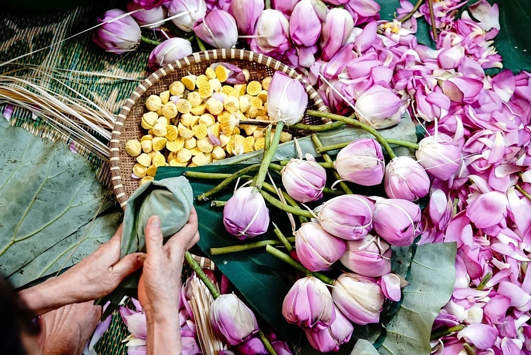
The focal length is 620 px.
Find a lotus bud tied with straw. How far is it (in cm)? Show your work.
Location: (347, 216)
Edges: (318, 217), (371, 216)
Size in pixels = sqrt((371 - 318)**2 + (217 - 216)**2) = 53 px
Physical size ~ 7.4 cm
Distance = focal length * physical size / size in pixels = 620 * 7.4 / 53 = 86.6 cm
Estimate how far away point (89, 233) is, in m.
1.035
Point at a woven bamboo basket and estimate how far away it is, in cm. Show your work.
Location: (163, 84)
Edges: (110, 144), (271, 58)
Size in pixels = sqrt((271 - 110)**2 + (144 - 58)**2) = 183 px
Physical size ~ 30.8 cm
Distance = focal length * physical size / size in pixels = 620 * 30.8 / 183 = 104.3 cm
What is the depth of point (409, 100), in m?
1.043
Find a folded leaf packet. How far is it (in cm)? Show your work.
Location: (159, 205)
Edges: (120, 254), (187, 182)
Size in pixels = sqrt((187 - 120)**2 + (254 - 182)**2) = 98 px
Physical size ~ 13.5 cm
Distance = focal length * physical size / size in pixels = 620 * 13.5 / 98 = 85.4 cm
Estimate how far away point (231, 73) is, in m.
1.078
